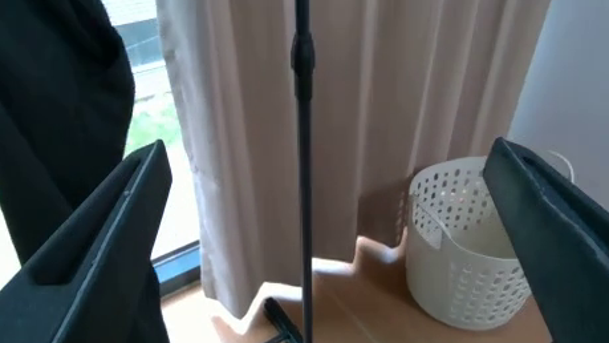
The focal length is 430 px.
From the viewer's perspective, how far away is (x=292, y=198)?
1068 mm

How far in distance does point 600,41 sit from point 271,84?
3.244 feet

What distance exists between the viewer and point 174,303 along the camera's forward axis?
1236mm

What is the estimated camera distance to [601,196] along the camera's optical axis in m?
1.372

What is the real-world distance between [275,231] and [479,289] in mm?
517

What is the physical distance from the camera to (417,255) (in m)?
1.174

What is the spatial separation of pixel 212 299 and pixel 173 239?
0.211 metres

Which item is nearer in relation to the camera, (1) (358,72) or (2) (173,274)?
(1) (358,72)

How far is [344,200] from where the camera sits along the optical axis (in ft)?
3.714

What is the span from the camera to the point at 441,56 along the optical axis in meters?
1.001

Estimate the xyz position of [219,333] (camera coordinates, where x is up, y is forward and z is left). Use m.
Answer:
(-0.434, 1.157, 0.230)

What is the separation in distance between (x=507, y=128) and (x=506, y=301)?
0.524 metres

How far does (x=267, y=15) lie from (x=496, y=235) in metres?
0.941

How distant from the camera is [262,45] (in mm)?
826

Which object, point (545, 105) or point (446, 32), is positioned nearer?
point (446, 32)

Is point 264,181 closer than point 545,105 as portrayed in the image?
Yes

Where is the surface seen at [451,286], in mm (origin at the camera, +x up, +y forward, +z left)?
(-291, 1098, -372)

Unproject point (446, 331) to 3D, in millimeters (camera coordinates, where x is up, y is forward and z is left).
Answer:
(-430, 1160, -380)

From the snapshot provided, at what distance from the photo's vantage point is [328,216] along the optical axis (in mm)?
1151

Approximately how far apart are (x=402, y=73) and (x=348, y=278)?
25.46 inches

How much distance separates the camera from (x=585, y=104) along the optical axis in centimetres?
131.7
